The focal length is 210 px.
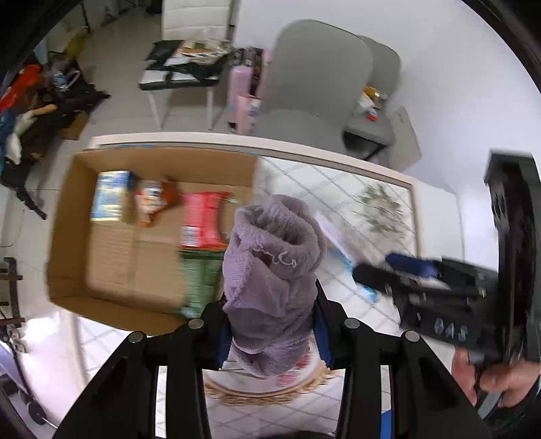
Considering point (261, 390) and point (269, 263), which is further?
point (261, 390)

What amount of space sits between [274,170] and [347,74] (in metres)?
0.585

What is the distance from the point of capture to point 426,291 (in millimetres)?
92

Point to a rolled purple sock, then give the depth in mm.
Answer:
(274, 266), 89 mm

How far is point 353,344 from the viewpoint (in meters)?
0.066

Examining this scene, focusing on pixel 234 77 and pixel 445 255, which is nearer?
pixel 445 255

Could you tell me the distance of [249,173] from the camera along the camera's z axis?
1.100 ft

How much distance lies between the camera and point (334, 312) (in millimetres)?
87

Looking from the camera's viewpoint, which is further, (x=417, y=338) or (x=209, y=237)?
(x=209, y=237)

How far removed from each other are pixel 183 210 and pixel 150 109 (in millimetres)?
1352

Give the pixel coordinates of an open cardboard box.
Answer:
(78, 236)

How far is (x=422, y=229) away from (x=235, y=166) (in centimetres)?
52.2

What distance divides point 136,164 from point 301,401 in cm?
56.4

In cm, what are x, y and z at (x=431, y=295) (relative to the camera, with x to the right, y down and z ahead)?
(9.1, 3.8, 8.8)

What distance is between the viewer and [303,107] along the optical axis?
776 mm

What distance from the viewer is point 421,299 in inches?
3.51

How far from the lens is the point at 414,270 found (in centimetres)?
16.6

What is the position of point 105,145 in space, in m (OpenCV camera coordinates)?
(-0.389, -0.198, 0.337)

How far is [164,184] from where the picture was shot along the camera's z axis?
0.311m
